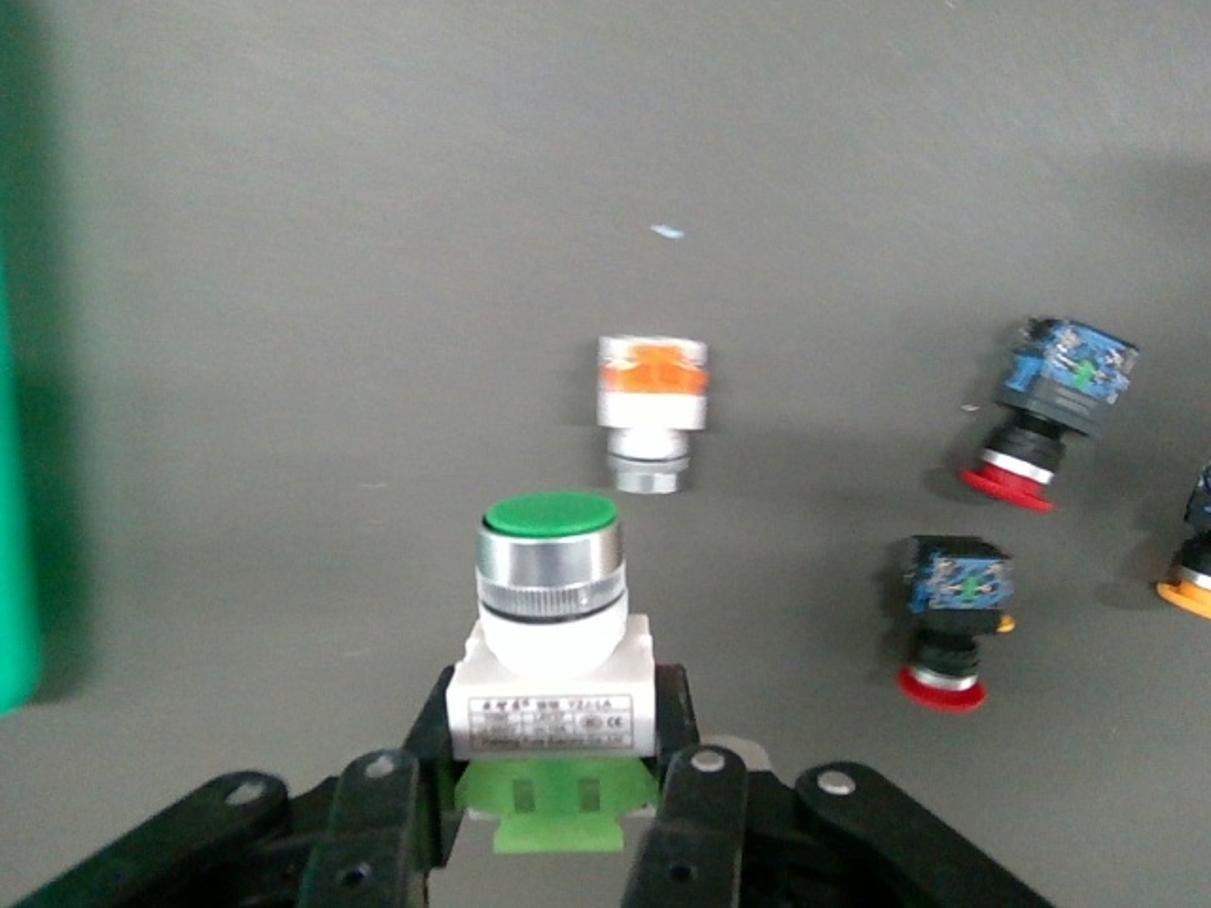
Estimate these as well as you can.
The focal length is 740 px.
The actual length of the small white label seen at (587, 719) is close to 3.0 cm.
